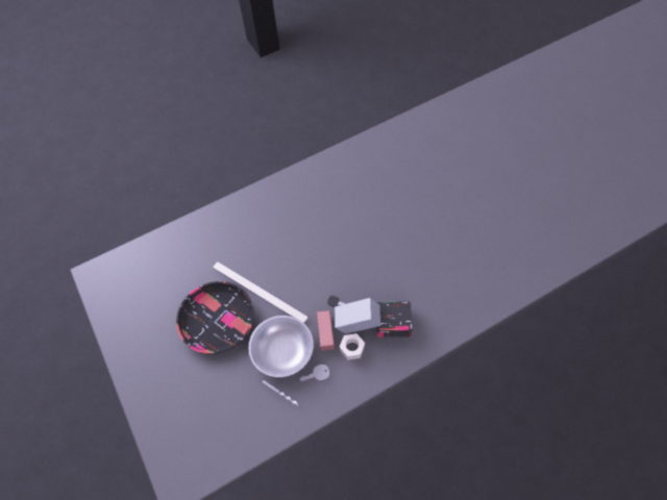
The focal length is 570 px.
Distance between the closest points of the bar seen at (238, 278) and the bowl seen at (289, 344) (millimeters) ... 15
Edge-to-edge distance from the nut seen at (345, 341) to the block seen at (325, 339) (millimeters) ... 10
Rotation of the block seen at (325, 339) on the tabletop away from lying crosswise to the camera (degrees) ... 84
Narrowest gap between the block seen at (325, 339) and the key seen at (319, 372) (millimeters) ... 26
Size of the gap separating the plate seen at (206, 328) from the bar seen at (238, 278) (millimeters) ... 12
